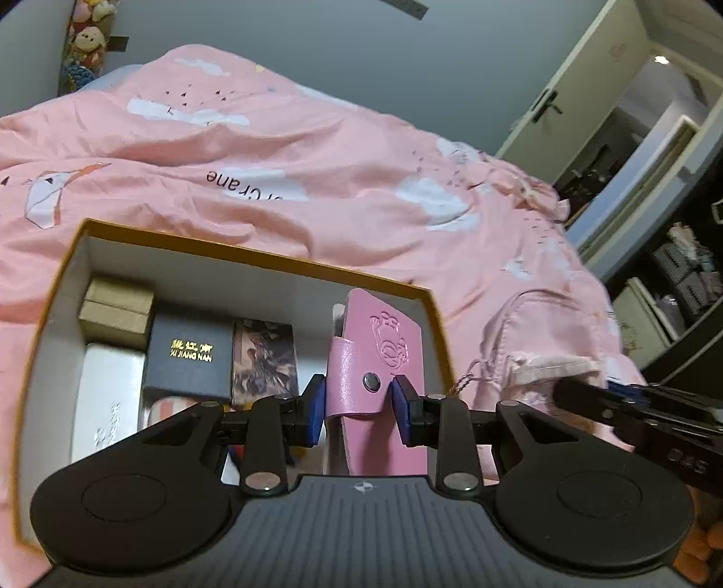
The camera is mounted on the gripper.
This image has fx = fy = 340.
the surface at [571, 102] to the surface at [492, 181] dist (meters): 1.08
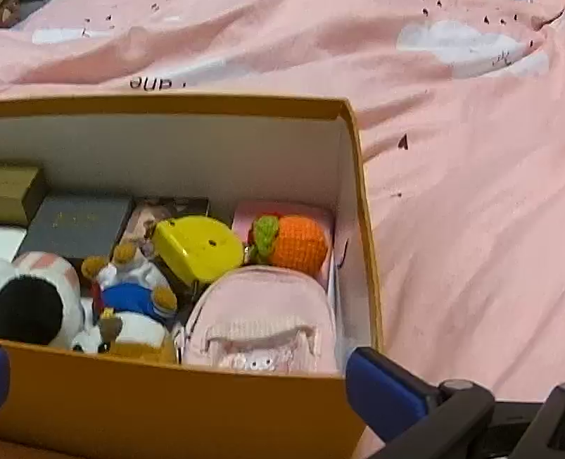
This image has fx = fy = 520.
the surface at [524, 44] to the surface at [559, 157] dist (meters): 0.42
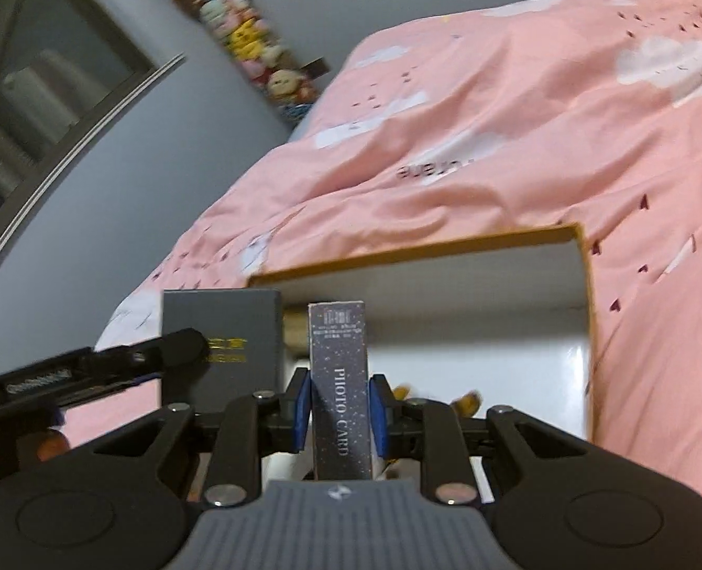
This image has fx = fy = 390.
the surface at [202, 328] to the surface at [307, 45] dist (meters): 1.95
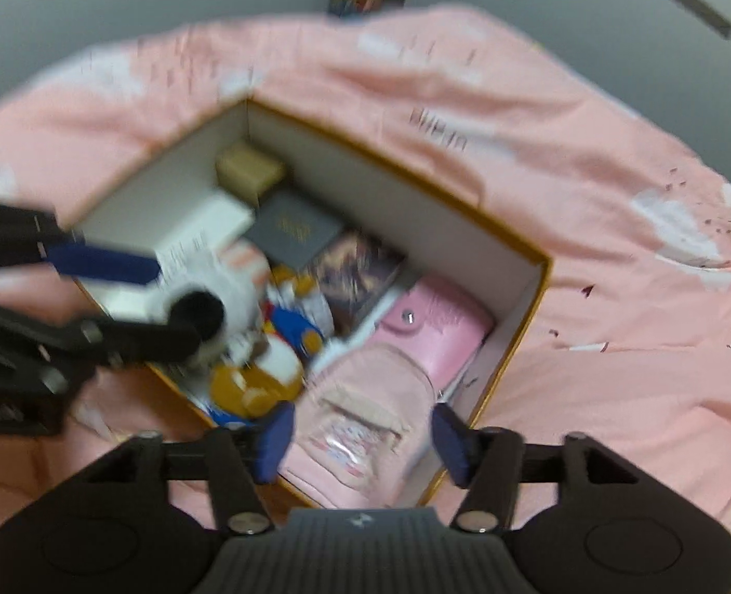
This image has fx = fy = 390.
the surface at [586, 67] to the surface at [461, 27] dist (meters): 0.88
